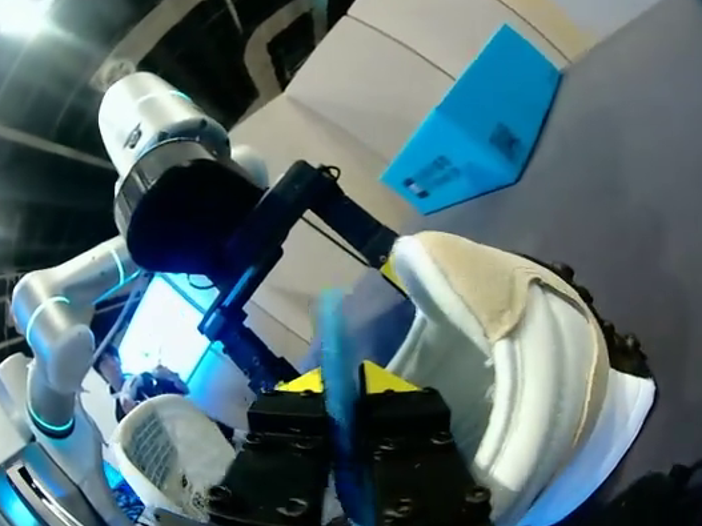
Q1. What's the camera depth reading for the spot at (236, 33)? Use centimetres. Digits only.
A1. 297

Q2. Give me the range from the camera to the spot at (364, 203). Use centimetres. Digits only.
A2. 172

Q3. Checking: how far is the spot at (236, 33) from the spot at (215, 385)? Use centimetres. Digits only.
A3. 466

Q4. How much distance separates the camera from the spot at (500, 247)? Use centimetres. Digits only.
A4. 27

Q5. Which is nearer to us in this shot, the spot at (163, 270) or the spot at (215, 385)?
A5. spot at (163, 270)

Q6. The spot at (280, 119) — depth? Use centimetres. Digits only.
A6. 171

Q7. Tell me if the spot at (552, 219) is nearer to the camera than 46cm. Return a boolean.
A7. True

